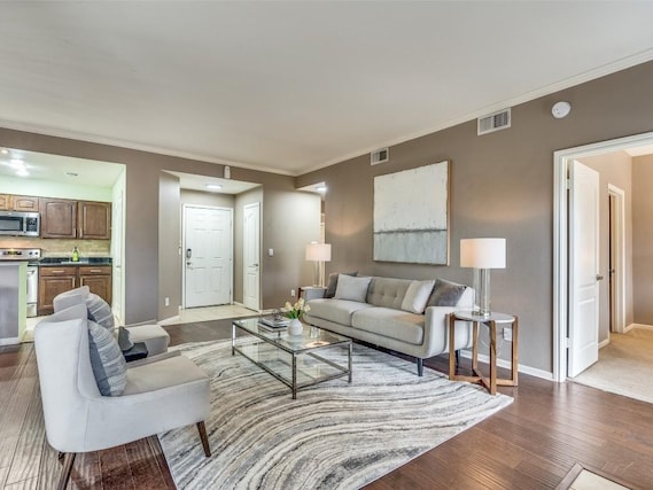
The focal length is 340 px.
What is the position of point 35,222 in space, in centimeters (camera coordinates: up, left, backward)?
(42, 532, -641)

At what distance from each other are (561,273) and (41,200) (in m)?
8.29

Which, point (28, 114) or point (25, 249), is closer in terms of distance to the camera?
point (28, 114)

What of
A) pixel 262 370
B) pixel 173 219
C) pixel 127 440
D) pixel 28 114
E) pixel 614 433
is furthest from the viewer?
pixel 173 219

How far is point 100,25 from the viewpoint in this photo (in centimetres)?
242

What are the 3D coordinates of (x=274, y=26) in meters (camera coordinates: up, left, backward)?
(1.52, 0.36, -2.38)

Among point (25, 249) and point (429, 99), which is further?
point (25, 249)

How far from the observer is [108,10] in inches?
88.7

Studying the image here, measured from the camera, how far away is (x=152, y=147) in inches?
211

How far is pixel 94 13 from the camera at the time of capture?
7.49ft

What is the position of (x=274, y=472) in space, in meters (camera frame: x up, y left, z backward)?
(-1.24, 0.28, -1.86)

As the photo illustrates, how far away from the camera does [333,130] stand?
448 centimetres

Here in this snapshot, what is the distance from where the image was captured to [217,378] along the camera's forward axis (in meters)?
3.20

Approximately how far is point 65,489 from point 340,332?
2854 millimetres

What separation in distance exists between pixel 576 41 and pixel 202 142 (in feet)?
14.9

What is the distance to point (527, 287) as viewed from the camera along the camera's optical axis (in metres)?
3.37

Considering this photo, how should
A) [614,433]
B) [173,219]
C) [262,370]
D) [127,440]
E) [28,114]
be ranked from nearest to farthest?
[127,440] < [614,433] < [262,370] < [28,114] < [173,219]

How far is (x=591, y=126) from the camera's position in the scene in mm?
2919

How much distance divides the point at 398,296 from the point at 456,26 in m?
2.85

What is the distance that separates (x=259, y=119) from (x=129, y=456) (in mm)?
3471

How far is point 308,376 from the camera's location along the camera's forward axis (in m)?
3.15

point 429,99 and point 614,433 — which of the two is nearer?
point 614,433

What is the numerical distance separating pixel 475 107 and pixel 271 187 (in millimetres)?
4100
